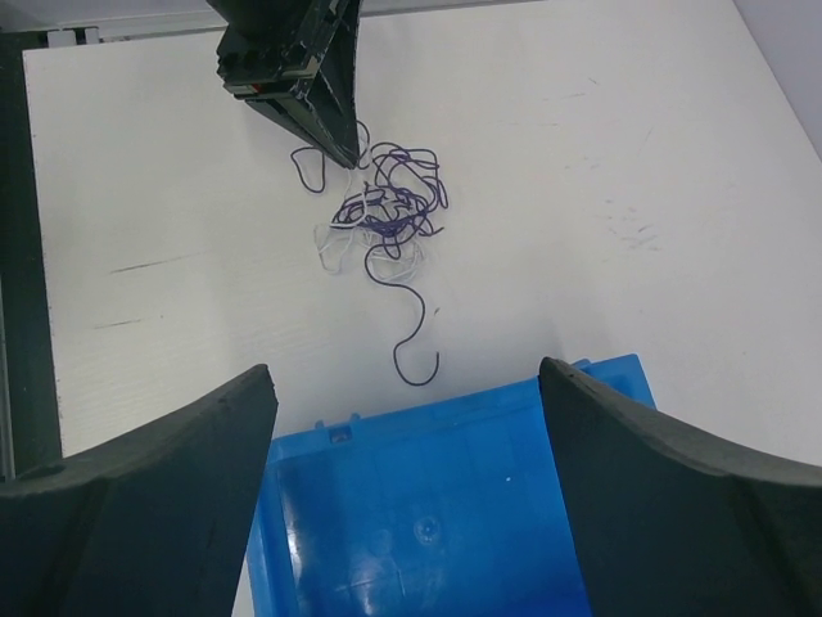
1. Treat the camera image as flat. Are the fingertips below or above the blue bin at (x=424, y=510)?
above
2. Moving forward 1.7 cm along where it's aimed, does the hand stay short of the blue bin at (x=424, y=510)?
yes
